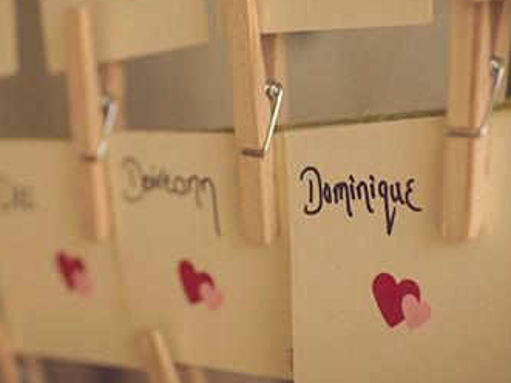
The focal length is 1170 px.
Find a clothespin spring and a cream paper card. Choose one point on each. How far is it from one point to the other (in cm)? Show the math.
Clothespin spring: at (491, 102), depth ≈ 28.0 cm
Cream paper card: at (408, 269), depth ≈ 29.6 cm
Difference across the image ≈ 4.5 cm
Depth difference = 29.6 - 28.0 = 1.6 cm
Total distance = sqrt(difference across the image^2 + depth difference^2) = sqrt(4.5^2 + 1.6^2) = 4.8 cm
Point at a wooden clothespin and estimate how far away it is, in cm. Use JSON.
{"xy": [473, 98], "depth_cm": 27.8}
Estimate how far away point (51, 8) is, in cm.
35.6
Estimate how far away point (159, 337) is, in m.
0.340
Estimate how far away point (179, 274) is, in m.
0.339
